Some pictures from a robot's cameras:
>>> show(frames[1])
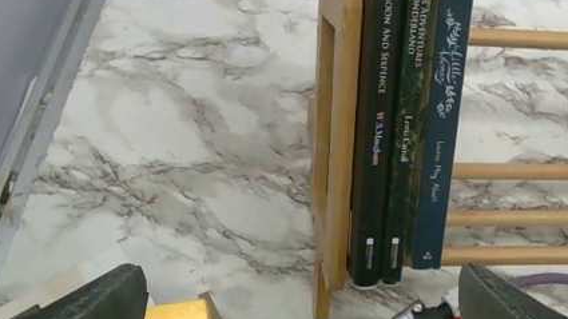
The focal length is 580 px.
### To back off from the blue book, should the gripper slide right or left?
left

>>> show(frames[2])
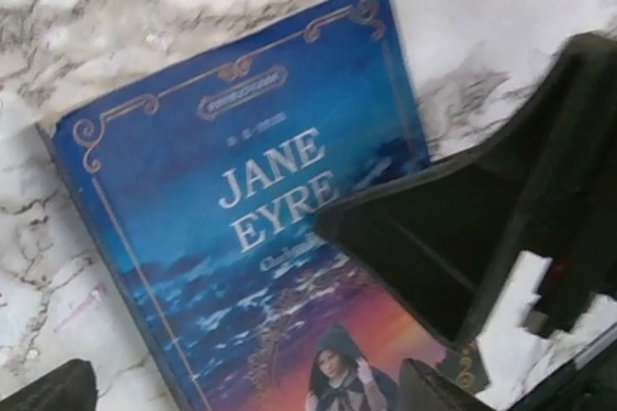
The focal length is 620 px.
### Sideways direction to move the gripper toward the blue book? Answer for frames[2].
left

